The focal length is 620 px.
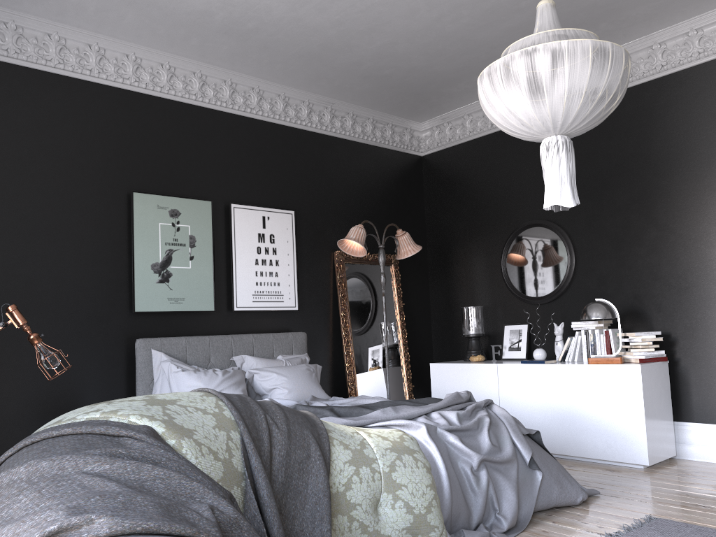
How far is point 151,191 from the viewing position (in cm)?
561

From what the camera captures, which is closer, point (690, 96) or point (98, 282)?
point (98, 282)

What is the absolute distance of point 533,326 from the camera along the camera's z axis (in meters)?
6.39

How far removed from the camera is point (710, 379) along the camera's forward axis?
5.44 metres

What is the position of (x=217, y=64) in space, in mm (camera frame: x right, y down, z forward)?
(-1356, -2092, 5998)

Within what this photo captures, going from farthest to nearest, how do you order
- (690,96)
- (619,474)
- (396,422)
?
(690,96) → (619,474) → (396,422)

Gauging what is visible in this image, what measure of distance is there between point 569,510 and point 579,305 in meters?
2.70

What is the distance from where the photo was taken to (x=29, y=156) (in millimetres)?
4960

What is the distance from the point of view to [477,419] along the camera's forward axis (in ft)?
13.6

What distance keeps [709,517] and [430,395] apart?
4.08m

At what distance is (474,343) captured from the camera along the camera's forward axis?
7094 millimetres

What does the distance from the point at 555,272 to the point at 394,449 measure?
5.20 metres

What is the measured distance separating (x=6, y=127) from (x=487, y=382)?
4.94 meters

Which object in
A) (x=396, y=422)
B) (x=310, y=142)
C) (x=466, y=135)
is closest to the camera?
(x=396, y=422)

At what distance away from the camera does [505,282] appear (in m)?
7.03

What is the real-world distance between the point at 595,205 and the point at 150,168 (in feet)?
14.2

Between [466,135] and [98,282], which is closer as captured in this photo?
[98,282]

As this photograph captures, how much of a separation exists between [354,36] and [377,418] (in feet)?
11.4

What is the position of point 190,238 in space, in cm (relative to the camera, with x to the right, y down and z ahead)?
(-156, -40, 576)

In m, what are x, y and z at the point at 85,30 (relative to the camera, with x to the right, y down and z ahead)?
(-2.30, -2.11, 5.23)

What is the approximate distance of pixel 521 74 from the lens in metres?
3.03

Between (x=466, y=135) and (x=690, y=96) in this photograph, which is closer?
(x=690, y=96)

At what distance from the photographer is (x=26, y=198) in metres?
4.92
